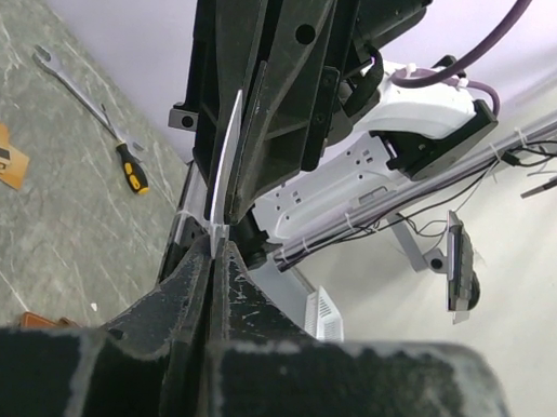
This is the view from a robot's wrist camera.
Question: The point at (490, 350): less than 90cm from camera? Reply YES or NO.
Answer: NO

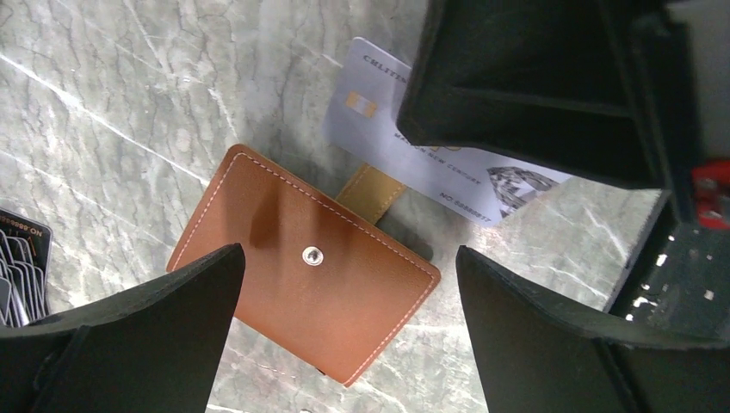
Question: The point at (225, 376): less than 10cm from camera? Reply YES or NO.
Answer: NO

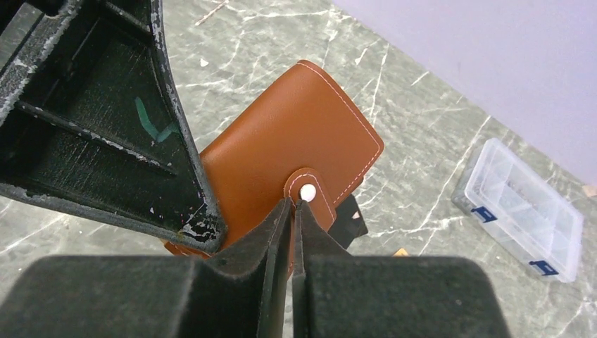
Question: The point at (500, 97): less than 90cm from camera? Reply YES or NO.
Answer: YES

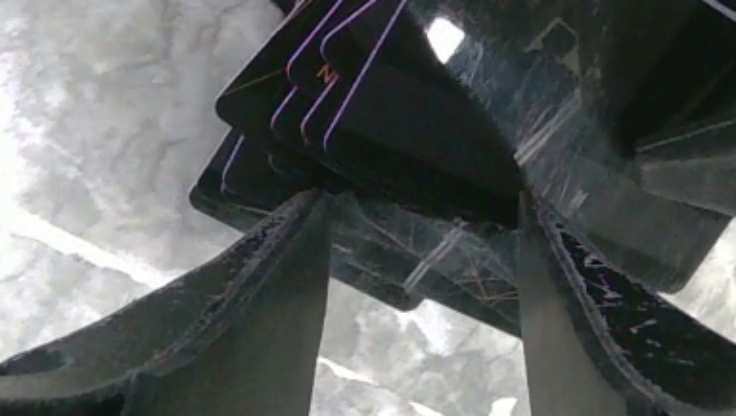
Question: The point at (137, 142): less than 8.1cm from camera? Reply YES or NO.
Answer: NO

